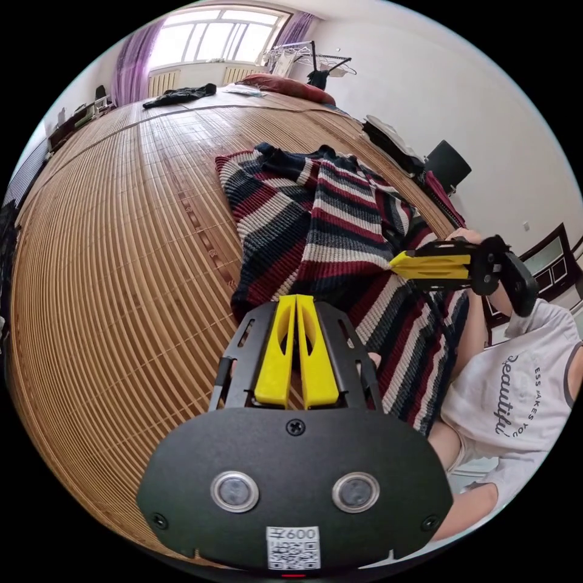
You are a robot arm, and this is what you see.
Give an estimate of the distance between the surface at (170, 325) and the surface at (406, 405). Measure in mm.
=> 435 millimetres
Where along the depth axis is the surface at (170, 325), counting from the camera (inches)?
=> 7.8 inches
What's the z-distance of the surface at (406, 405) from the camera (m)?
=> 0.252 metres
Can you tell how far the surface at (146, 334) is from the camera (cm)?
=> 18.2 centimetres
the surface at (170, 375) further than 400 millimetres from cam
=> no
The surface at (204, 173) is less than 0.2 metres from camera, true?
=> no
